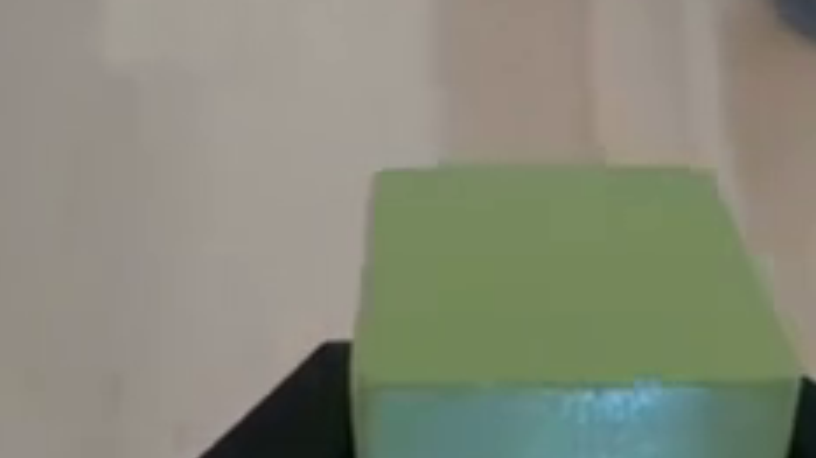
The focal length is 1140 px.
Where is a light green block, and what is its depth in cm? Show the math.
Position in the image: (569, 424)
Edges: (355, 430), (793, 430)
Apparent size = 793 − 355 = 438 px
Physical size ≈ 3.1 cm
Depth = focal length × physical size / apparent size = 1140 × 3.1 / 438 = 8.1 cm
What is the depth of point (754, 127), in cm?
35.6
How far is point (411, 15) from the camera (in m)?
0.338
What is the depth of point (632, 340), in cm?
8.2
